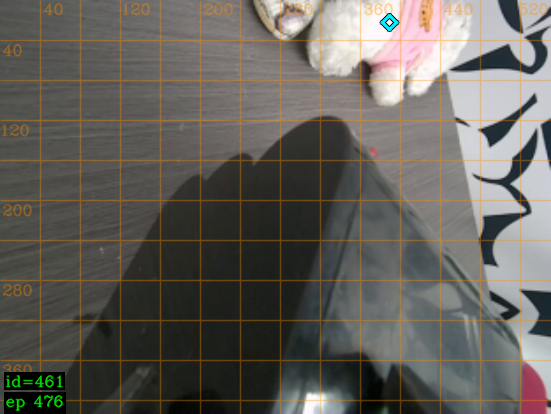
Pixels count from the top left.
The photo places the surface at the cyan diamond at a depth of 37.1 cm.
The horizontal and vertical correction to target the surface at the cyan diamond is 14.9 cm to the right and 11.5 cm up.
